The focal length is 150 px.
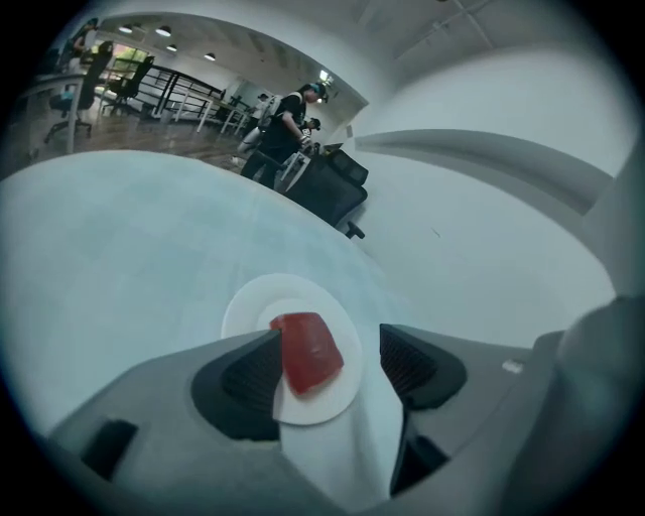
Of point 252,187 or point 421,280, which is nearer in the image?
point 252,187

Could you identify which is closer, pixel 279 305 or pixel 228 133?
pixel 279 305

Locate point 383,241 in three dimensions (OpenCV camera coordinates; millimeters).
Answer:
(354, -98, 891)

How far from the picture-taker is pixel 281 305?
0.16 meters

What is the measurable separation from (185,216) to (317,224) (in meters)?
0.31

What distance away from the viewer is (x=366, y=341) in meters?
0.21

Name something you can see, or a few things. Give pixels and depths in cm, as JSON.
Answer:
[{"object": "small white plate", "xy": [251, 307], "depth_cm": 13.2}]

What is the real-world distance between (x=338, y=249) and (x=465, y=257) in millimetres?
523

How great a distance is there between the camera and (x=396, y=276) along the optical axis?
71.0 cm

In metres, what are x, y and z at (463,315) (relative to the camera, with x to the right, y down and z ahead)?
(0.475, 0.202, 0.400)

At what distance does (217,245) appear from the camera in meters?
0.16

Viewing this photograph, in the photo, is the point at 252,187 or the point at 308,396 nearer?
the point at 308,396

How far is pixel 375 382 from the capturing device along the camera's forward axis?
0.16m

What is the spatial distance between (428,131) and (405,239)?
0.75m

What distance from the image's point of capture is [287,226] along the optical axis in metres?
0.30

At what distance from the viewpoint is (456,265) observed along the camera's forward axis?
494 millimetres

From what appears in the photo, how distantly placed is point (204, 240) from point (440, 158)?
122.5cm

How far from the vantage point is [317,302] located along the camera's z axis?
19.2cm
